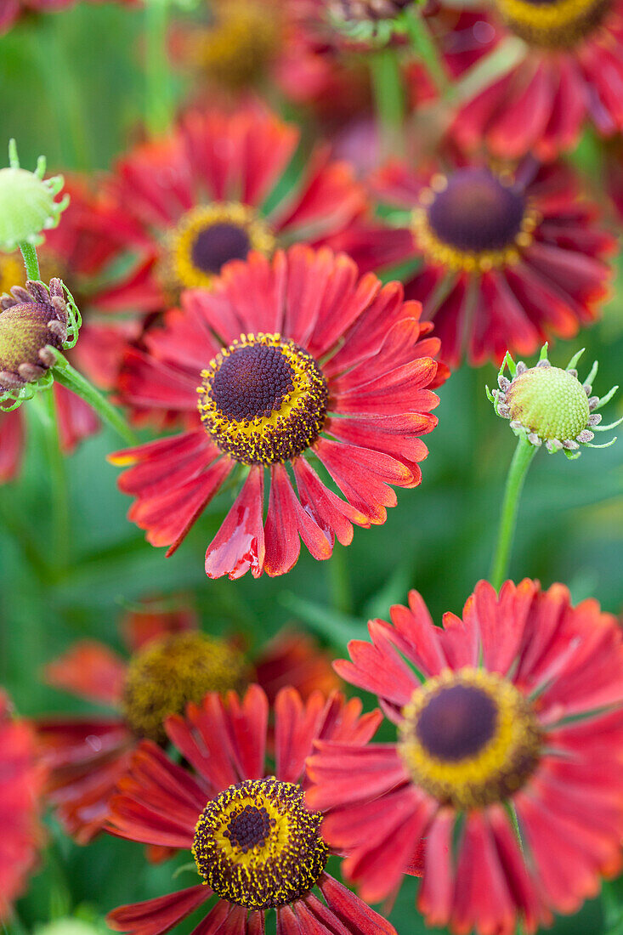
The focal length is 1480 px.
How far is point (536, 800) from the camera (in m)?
0.19
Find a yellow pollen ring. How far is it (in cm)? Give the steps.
Position in the image: (489, 759)
Endpoints: (408, 770), (535, 720)
Apparent span = √((535 − 408)² + (770 − 720)²) = 136 px
Real span ≈ 1.8 cm
Distance from the camera = focal length × real span / apparent span = 1480 × 1.8 / 136 = 19.6 cm
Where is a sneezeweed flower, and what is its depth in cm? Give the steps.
Position in the image: (281, 408)
Endpoints: (161, 545), (391, 284)
Apparent span = √((391 − 161)² + (545 − 284)²) = 348 px
Real span ≈ 5.5 cm
Distance from the camera = focal length × real span / apparent span = 1480 × 5.5 / 348 = 23.4 cm
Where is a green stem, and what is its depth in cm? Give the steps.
Position in the image: (55, 477)
Endpoints: (46, 391), (65, 567)
Apparent span = √((65 − 46)² + (567 − 391)²) = 177 px
Real span ≈ 3.1 cm
Distance from the camera = focal length × real span / apparent span = 1480 × 3.1 / 177 = 25.9 cm
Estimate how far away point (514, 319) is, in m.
0.26
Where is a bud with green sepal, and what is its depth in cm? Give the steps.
Position in the image: (551, 404)
Endpoints: (498, 377), (615, 439)
Apparent span = √((615 − 498)² + (439 − 377)²) = 132 px
Real span ≈ 1.9 cm
Distance from the camera = focal length × real span / apparent span = 1480 × 1.9 / 132 = 21.3 cm
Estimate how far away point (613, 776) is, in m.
0.18
